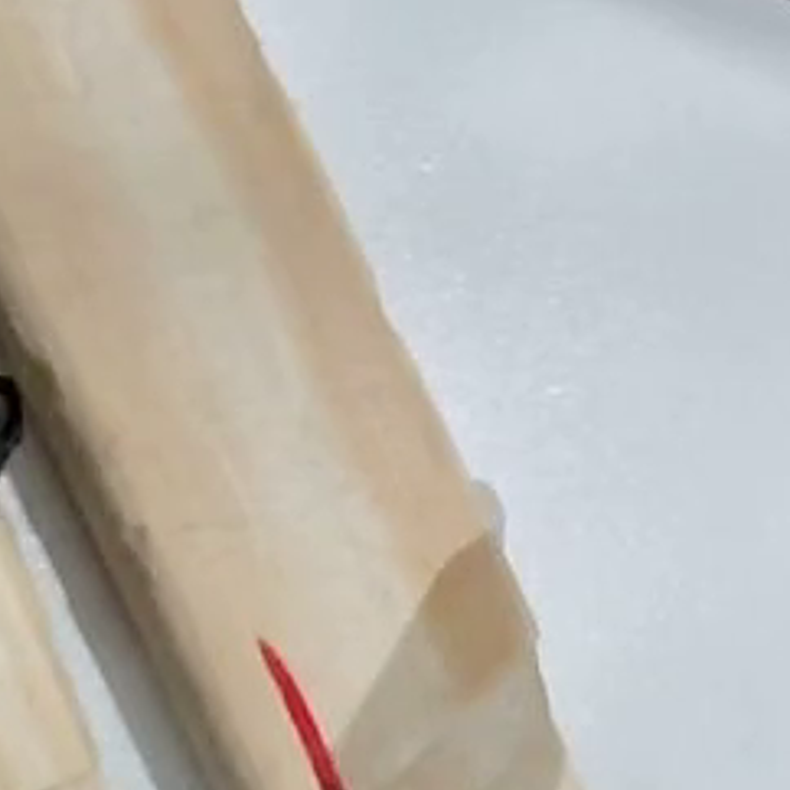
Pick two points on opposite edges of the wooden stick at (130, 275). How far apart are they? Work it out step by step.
Physical size ≈ 3.9 cm
Endpoints: (9, 333), (325, 184)
Apparent size = √((325 − 9)² + (333 − 184)²) = 349 px
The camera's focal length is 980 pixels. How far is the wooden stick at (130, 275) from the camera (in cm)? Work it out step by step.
Distance = focal length × physical size / apparent size = 980 × 3.9 / 349 = 11.0 cm
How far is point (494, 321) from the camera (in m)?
0.144
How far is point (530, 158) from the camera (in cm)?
15.1
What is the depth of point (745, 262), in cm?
16.8
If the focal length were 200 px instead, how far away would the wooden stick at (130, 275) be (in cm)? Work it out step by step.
Distance = focal length × physical size / apparent size = 200 × 3.9 / 349 = 2.2 cm
